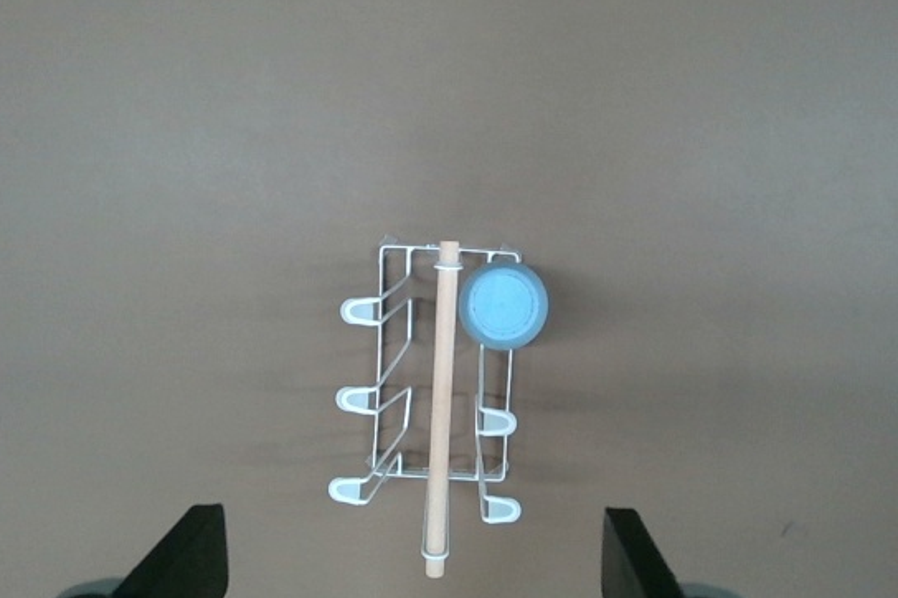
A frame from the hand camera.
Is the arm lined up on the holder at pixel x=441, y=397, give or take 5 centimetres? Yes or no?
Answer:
Yes
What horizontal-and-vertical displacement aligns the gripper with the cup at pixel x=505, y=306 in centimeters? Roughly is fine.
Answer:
Right: 5 centimetres / up: 3 centimetres
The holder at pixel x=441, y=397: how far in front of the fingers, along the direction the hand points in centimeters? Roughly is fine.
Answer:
Around 30 centimetres
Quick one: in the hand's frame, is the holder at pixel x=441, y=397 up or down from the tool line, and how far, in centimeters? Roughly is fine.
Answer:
Down: 3 centimetres
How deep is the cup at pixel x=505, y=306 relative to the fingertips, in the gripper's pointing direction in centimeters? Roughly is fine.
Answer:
Around 30 centimetres
